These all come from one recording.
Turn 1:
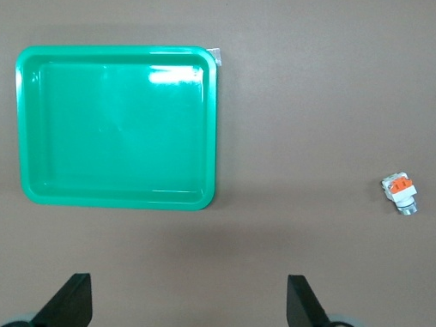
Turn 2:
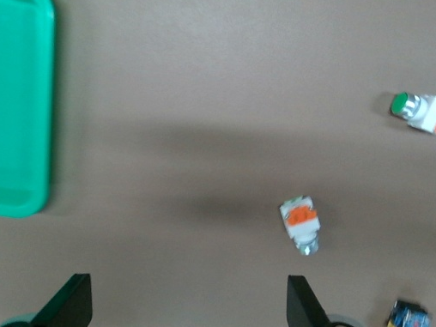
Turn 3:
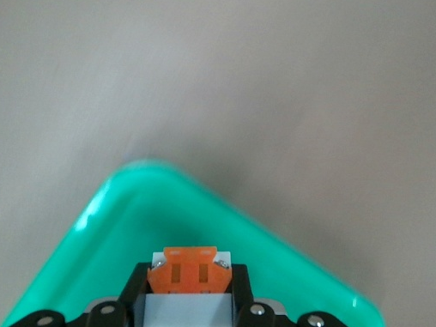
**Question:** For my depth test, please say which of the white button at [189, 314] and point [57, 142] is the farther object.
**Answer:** point [57, 142]

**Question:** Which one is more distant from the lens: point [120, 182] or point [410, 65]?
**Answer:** point [410, 65]

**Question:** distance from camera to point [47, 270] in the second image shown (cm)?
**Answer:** 43.5

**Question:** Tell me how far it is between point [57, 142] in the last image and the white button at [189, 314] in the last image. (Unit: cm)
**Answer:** 16.0

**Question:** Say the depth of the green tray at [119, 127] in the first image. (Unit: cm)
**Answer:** 56.4

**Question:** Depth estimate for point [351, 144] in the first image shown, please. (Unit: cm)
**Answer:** 54.8

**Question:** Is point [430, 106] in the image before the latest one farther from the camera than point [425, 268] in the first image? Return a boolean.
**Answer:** false

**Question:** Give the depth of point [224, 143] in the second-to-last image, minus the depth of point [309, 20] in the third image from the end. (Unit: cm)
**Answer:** -13.0

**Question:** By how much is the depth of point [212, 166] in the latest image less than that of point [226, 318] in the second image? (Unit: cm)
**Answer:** 19.6

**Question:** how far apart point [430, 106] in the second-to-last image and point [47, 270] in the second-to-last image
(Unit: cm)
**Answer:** 50.7

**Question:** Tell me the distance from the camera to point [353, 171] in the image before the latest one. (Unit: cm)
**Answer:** 40.6

